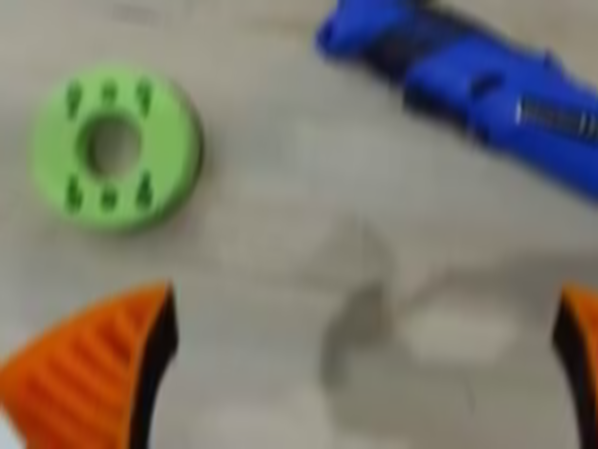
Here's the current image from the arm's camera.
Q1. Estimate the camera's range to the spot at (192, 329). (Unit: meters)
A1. 0.440 m

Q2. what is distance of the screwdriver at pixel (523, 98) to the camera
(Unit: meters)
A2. 0.383 m

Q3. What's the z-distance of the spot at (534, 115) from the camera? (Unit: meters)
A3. 0.381 m

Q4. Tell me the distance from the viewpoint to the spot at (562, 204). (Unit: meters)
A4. 0.415 m

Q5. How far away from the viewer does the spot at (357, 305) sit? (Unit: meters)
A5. 0.427 m

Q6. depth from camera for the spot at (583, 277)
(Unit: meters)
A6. 0.410 m

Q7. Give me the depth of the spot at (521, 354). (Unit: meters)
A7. 0.411 m

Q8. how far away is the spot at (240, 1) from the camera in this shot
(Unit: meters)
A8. 0.454 m

